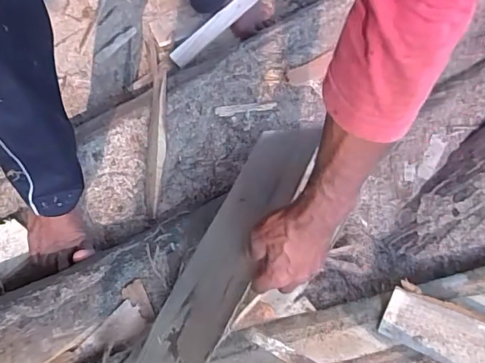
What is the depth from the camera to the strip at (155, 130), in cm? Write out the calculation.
Edge pixels: (157, 45), (155, 219)
Real size across the view ≈ 31.5 cm
Apparent size = sqrt((157 - 155)^2 + (219 - 45)^2) = 174 px
Focal length ≈ 460 px
Depth = focal length * real size / apparent size = 460 * 31.5 / 174 = 83.3 cm
